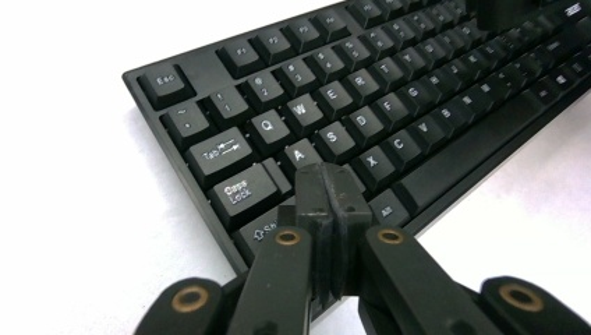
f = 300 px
Q1. What's the distance from my viewpoint to the surface at [211, 222]? [centimetres] Number only.
A1. 11

Q2. Where along the depth axis is the key seen at [300, 151], counting from the camera? [centimetres] Number only.
A2. 13

Q3. Range to the surface at [197, 23]? [centimetres] Number only.
A3. 18

Q4. Could you estimate how far the surface at [358, 46] is from the camera? [centimetres] Number only.
A4. 16

Q5. If I'm looking through this camera, how far away is the surface at [562, 225]? [centimetres] Number only.
A5. 17

Q6. In this photo, does the surface at [305, 124] lie less than 30 cm from the point the shot was taken from? True or false?
A6. true

Q7. What's the length of the vector from the surface at [211, 222] to the key seen at [300, 151]? [centimetres] Number only.
A7. 5

